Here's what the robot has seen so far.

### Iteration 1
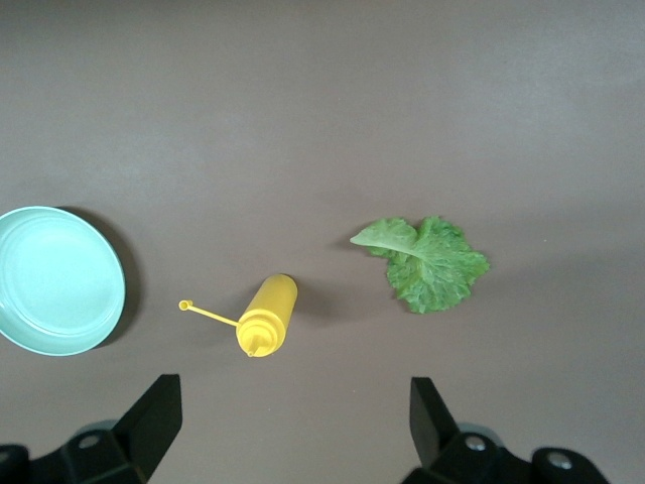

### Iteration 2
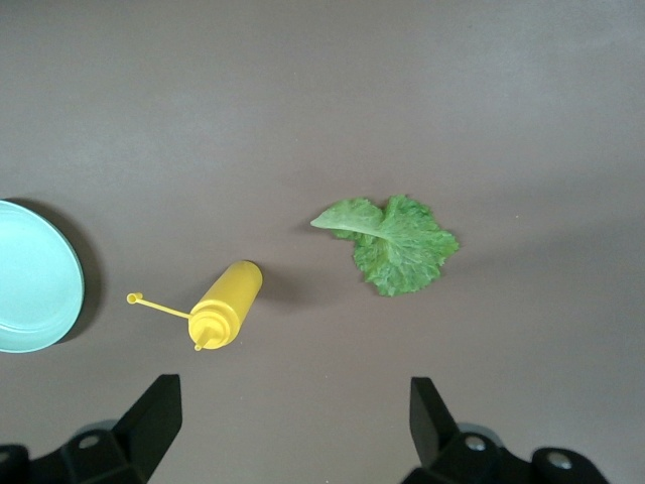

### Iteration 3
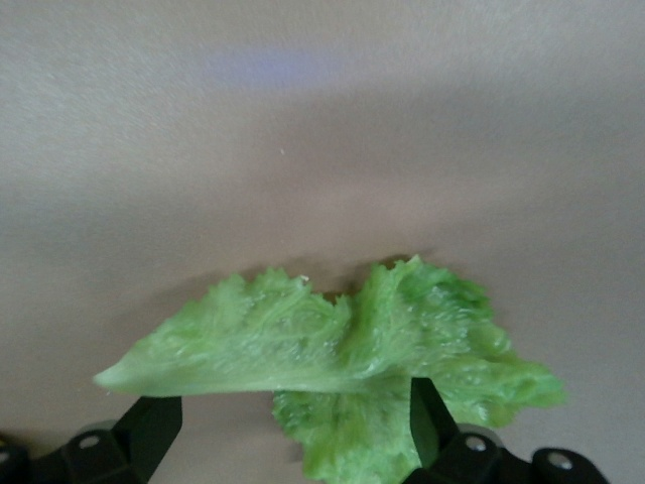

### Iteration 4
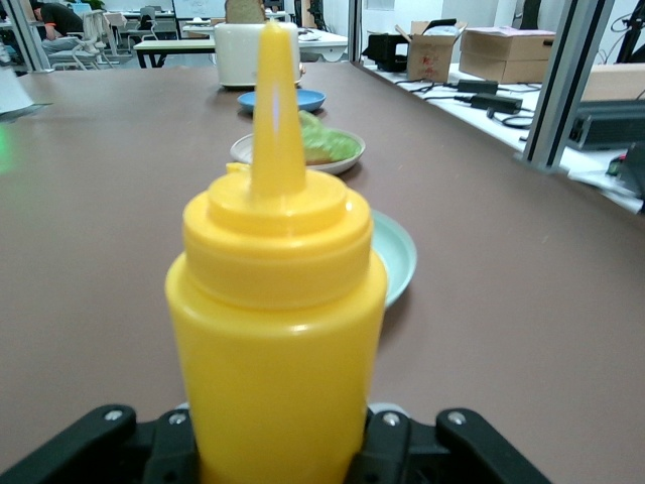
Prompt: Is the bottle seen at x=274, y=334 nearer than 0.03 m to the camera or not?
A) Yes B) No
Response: B

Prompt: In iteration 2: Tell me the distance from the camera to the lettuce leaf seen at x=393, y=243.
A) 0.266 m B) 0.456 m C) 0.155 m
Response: B

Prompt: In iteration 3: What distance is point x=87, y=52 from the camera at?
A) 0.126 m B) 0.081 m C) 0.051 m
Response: A

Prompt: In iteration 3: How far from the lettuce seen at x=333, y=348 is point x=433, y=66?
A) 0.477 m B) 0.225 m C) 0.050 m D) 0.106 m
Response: D

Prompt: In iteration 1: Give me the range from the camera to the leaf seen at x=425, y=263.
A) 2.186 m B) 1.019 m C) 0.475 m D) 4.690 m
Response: C

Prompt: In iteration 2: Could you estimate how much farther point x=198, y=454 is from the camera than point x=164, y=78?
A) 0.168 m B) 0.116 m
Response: B

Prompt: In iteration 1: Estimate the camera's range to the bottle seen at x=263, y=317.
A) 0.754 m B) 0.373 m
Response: B

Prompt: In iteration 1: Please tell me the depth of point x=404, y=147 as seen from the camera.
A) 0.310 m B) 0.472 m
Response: B

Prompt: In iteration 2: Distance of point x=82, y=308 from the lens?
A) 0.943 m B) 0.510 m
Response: B

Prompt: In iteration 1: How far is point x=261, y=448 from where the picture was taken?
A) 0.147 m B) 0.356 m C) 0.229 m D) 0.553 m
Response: D

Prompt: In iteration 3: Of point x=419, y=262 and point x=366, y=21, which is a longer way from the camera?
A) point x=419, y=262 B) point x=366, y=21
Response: A

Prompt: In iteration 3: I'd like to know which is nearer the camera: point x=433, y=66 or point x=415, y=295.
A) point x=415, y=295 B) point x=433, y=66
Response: B

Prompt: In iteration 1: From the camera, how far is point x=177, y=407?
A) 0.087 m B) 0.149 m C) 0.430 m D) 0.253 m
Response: B

